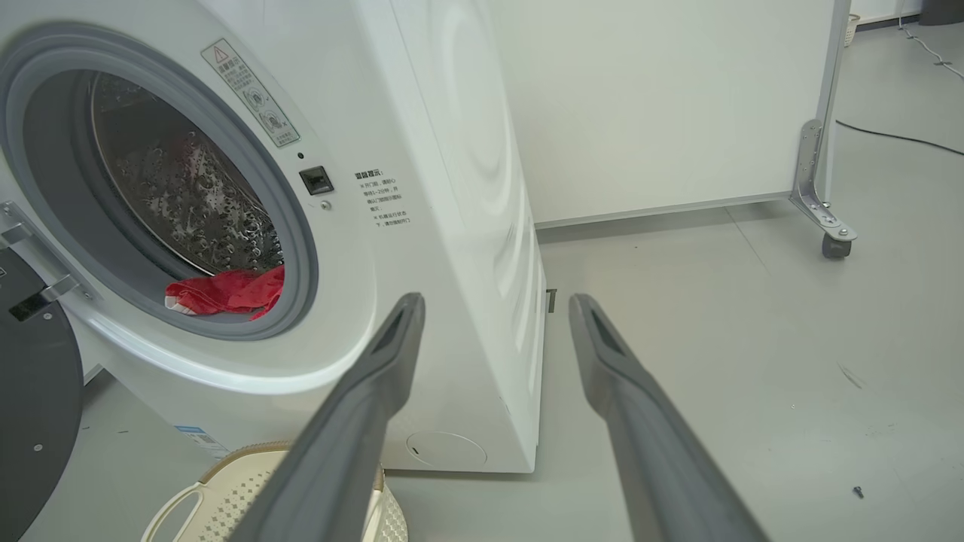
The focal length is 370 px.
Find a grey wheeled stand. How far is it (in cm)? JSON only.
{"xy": [838, 232], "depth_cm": 66.4}
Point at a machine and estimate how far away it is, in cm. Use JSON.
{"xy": [256, 136], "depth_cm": 27.1}
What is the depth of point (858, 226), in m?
0.739
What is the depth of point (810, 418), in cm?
47.5
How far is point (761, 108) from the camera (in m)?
0.686
